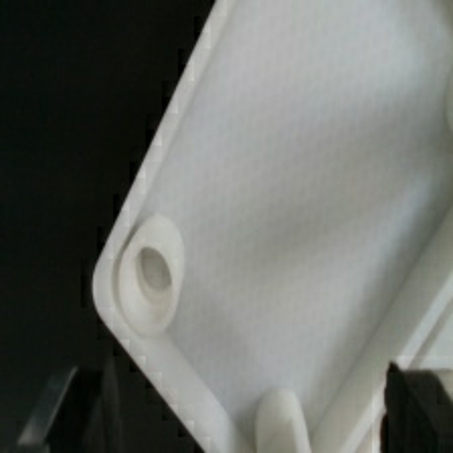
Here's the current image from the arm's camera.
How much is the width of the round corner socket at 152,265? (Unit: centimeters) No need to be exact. Looks like 4 cm.
